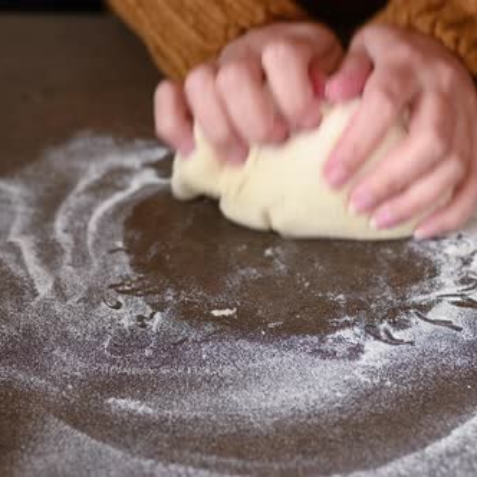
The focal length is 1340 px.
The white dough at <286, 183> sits 69 cm from the camera.
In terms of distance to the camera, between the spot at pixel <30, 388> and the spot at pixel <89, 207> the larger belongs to the spot at pixel <89, 207>.
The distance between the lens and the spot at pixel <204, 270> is 68 cm.
